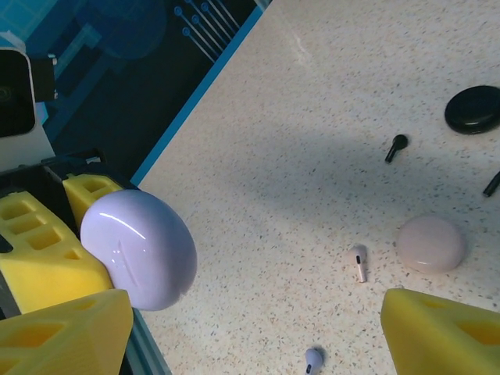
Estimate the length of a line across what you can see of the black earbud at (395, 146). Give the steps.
Physical size ~ 2.8 cm
Edges: (386, 156), (406, 136)
Apparent size = sqrt((406 - 386)**2 + (156 - 136)**2) = 28 px
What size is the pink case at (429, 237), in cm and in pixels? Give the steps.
Physical size ~ 4.8 cm
Edges: (424, 215), (438, 273)
Apparent size = sqrt((438 - 424)**2 + (273 - 215)**2) = 60 px
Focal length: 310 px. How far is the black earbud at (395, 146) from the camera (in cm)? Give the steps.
Depth = focal length * physical size / apparent size = 310 * 2.8 / 28 = 31.0 cm
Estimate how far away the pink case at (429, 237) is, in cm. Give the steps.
Depth = focal length * physical size / apparent size = 310 * 4.8 / 60 = 24.8 cm
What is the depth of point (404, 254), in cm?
25.2
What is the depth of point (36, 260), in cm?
10.9
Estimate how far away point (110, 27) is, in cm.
61.1
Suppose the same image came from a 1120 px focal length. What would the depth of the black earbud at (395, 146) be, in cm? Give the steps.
Depth = focal length * physical size / apparent size = 1120 * 2.8 / 28 = 112.0 cm
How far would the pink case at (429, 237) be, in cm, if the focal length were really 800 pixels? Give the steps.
Depth = focal length * physical size / apparent size = 800 * 4.8 / 60 = 64.0 cm
